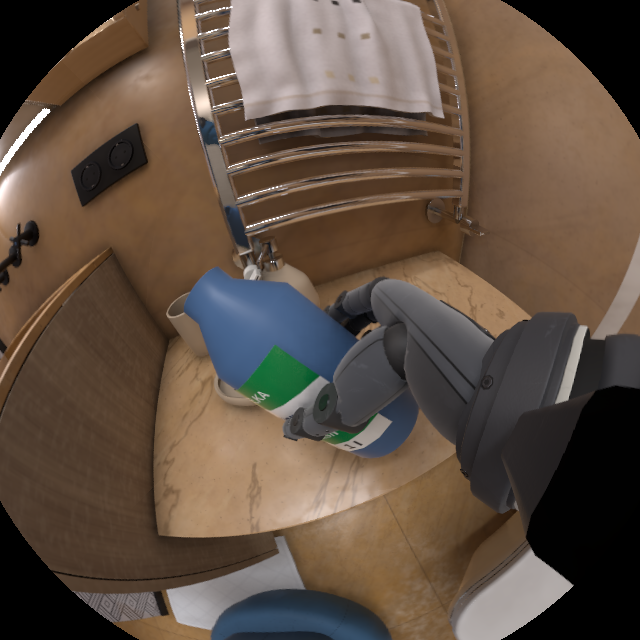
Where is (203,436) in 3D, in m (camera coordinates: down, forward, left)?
(0.167, 0.257, 0.167)

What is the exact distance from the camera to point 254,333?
122mm

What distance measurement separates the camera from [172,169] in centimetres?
24.6

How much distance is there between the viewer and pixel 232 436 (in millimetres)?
256

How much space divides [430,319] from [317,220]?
37.8 centimetres

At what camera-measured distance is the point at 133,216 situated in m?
0.261

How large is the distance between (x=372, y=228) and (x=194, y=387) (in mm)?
470

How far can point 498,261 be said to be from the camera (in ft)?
1.478

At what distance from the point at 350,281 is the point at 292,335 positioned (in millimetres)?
372

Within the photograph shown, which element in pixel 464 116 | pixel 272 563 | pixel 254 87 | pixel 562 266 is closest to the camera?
pixel 254 87

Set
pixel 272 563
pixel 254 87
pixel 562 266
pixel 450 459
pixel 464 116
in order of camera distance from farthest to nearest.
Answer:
pixel 450 459 > pixel 272 563 > pixel 562 266 > pixel 464 116 > pixel 254 87

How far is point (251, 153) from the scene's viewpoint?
0.922 ft

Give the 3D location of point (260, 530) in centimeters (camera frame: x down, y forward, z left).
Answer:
(23.4, 16.0, 6.6)

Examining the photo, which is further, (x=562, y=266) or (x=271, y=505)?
(x=562, y=266)

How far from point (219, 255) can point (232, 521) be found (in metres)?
0.419

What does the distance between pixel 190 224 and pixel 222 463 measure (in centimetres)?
37.9

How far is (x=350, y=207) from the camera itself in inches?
12.06

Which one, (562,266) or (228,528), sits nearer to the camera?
(228,528)

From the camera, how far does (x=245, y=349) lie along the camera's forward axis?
0.398 feet

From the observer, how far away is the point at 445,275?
1.473ft

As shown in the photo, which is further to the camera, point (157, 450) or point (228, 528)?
point (157, 450)

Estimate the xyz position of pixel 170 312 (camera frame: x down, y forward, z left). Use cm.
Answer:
(-1.3, 32.9, 26.3)

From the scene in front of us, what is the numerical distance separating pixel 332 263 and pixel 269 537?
768mm
